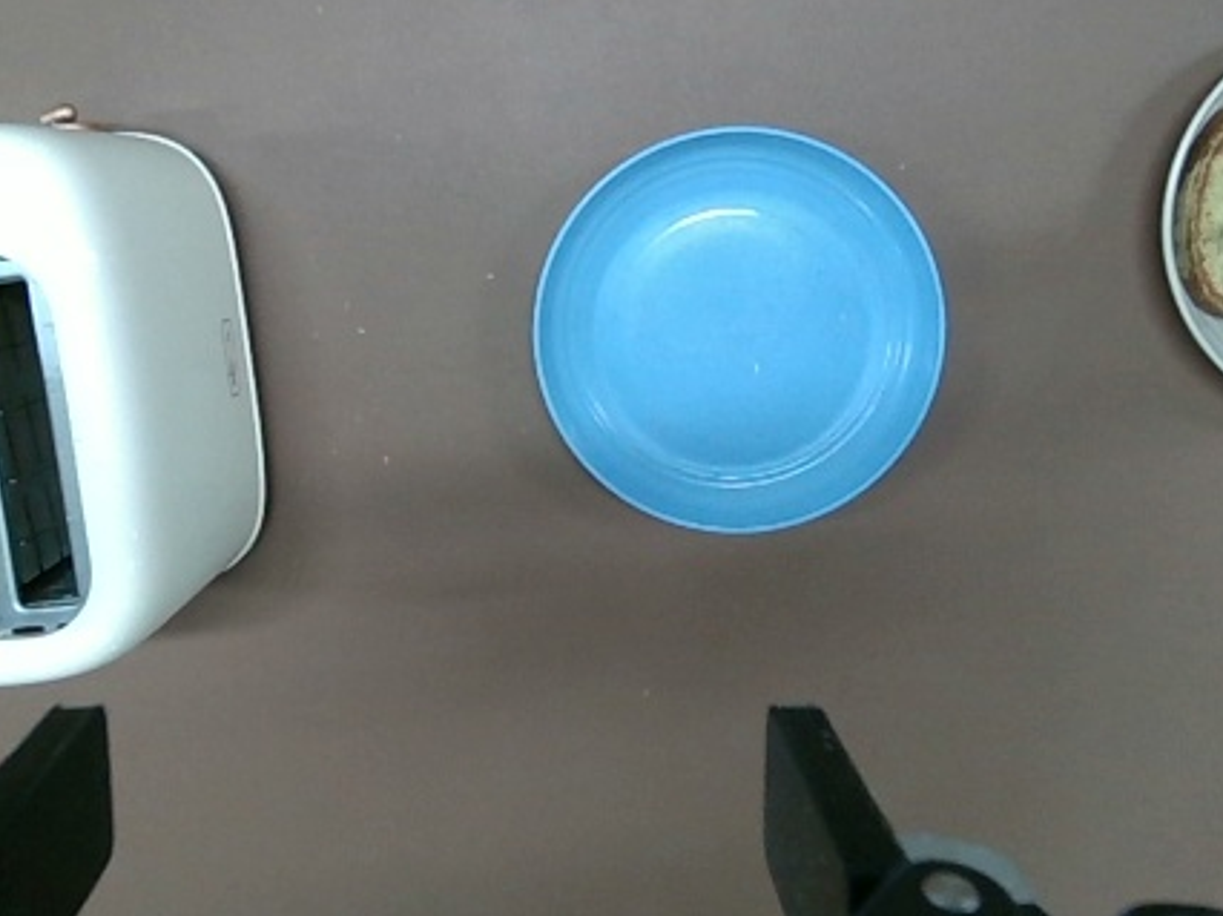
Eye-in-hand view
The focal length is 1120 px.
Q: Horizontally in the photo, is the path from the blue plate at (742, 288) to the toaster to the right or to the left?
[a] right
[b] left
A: b
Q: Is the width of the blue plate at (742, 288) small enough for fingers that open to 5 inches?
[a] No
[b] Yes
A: a
